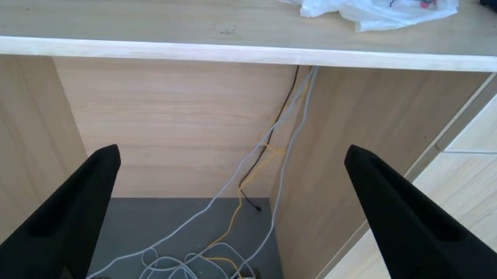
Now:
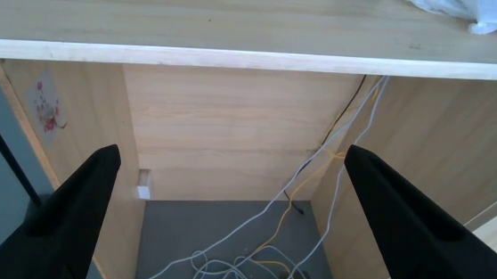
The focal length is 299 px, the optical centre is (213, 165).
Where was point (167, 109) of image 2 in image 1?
[107, 105]
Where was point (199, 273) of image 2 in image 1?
[148, 269]
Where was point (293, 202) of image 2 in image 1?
[249, 199]
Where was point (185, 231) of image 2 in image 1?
[139, 227]
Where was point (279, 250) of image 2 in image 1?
[231, 247]
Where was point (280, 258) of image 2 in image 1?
[230, 254]
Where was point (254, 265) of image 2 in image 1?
[204, 261]
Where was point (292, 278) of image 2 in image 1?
[239, 275]
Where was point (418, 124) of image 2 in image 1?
[339, 117]
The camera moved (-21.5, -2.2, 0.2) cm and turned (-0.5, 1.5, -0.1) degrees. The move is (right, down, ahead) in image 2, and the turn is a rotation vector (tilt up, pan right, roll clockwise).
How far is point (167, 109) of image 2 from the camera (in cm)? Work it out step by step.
Match in image 1: (107, 105)
Lens distortion: small
Without the rotation = (107, 105) rotated by (0.5, -1.5, 0.1) degrees = (98, 101)
Shift in x = 98 − 167 = -69 px
Pixels from centre = 98 − 213 = -115 px
Depth = (focal length × move right − pixels from centre × move ahead) / shift = (299 × (-21.5) − (-115) × 0.2) / (-69) = (-6428.5 − (-23)) / (-69) = -6405.5 / (-69) = 92.8 cm
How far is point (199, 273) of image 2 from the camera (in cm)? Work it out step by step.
Match in image 1: (148, 269)
Lens distortion: small
Without the rotation = (148, 269) rotated by (0.5, -1.5, 0.1) degrees = (140, 267)
Shift in x = 140 − 199 = -59 px
Pixels from centre = 140 − 213 = -73 px
Depth = (focal length × move right − pixels from centre × move ahead) / shift = (299 × (-21.5) − (-73) × 0.2) / (-59) = (-6428.5 − (-14.6)) / (-59) = -6413.9 / (-59) = 108.7 cm
